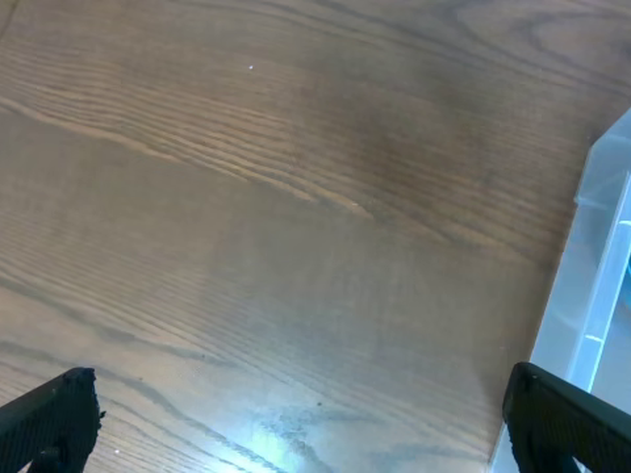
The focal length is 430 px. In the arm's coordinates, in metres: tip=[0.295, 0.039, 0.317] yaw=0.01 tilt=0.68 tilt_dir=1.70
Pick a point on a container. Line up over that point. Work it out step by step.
Container: pixel (588, 339)
Spot straight below the gripper: (322, 345)
Offset right in the picture ~ 0.169 m
Offset up in the picture ~ 0.008 m
Picture right, in the arm's axes = (cos(yaw), sin(yaw)) = (cos(0.01), sin(0.01)) = (1.000, 0.010)
Picture up, in the arm's axes = (-sin(yaw), cos(yaw)) = (-0.010, 1.000)
Move = offset right * picture right + offset up * picture up = 0.169 * (1.000, 0.010) + 0.008 * (-0.010, 1.000) = (0.169, 0.010) m
New position = tip + move = (0.295, 0.039) + (0.169, 0.010) = (0.464, 0.049) m
Distance to move = sqrt(0.169**2 + 0.010**2) = 0.169 m
Already lined up (within 0.02 m)? 0.169 >= 0.02, so no
